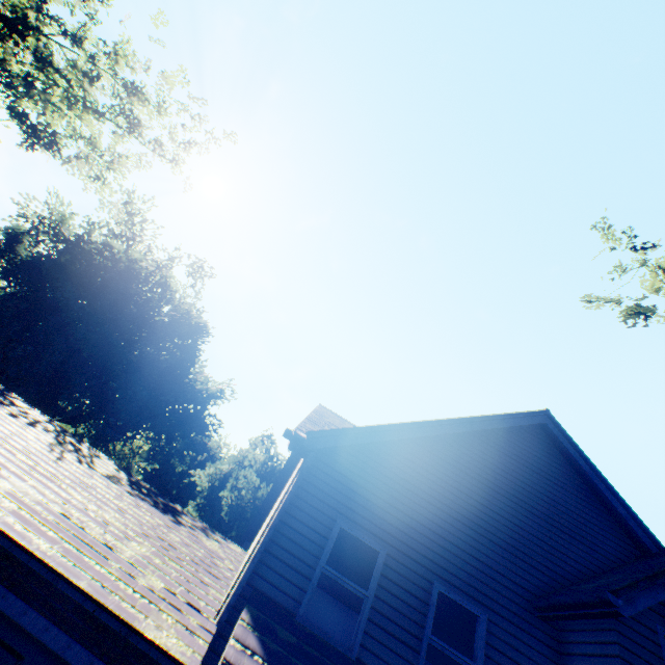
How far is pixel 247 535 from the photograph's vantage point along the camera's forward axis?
1395cm

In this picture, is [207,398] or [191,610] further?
[207,398]

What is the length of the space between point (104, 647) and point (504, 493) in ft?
25.1

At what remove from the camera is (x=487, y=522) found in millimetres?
7016

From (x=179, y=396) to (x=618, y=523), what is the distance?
120ft

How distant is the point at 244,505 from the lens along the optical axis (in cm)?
3375

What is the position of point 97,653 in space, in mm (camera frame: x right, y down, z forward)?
(-3036, 4135, 4289)

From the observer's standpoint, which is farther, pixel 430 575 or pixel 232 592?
pixel 430 575

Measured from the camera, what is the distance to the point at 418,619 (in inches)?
218

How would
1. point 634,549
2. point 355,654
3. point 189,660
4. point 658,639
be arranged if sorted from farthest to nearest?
point 634,549 > point 658,639 > point 355,654 > point 189,660

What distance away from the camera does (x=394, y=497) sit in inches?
267

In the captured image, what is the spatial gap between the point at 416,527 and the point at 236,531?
32.0 metres

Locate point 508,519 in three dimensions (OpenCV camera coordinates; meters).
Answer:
(3.81, 4.04, 7.20)

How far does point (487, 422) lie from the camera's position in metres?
8.29

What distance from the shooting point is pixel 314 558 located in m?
5.67

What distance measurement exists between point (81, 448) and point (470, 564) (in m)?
10.2

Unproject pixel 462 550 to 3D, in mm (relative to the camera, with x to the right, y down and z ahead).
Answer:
(2545, 4248, 6488)

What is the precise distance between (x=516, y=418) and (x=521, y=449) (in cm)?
78

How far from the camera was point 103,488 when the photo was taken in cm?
724

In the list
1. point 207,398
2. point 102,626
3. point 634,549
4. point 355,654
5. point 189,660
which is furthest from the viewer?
point 207,398

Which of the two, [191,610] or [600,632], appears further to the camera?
[600,632]

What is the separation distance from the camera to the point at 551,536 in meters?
7.22

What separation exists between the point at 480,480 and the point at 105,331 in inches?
1317
